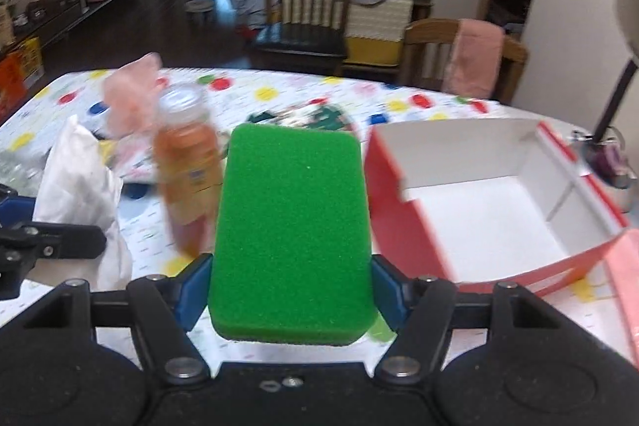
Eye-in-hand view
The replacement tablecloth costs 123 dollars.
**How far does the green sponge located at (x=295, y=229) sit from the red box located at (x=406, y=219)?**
About 21.1cm, straight-line.

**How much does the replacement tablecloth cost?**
The replacement tablecloth costs 123 dollars.

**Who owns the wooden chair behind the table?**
The photo can't show who owns the chair, so I can't tell.

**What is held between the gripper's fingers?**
The gripper is holding a green sponge.

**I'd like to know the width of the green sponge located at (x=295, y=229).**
Maybe 6.0cm.

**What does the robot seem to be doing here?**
It seems to be moving a sponge over a table, perhaps to put it in the open box.

